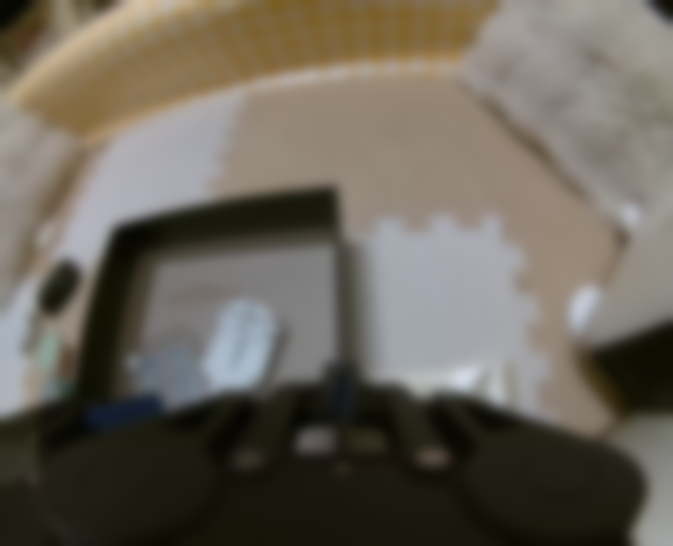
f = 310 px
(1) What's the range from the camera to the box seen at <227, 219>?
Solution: 220 mm or so.
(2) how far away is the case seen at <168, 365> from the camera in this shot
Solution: Looks like 223 mm.
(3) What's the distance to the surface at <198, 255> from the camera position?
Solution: Maybe 259 mm.
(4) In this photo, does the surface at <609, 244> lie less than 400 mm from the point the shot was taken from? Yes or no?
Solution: Yes
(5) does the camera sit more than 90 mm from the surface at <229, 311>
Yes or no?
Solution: Yes
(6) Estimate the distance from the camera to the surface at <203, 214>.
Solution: Approximately 213 mm.
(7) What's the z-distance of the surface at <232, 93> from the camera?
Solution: Somewhere near 396 mm.
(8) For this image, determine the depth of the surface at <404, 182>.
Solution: 282 mm from the camera.
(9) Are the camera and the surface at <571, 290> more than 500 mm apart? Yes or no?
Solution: No
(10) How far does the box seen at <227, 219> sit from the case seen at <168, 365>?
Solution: About 129 mm apart.
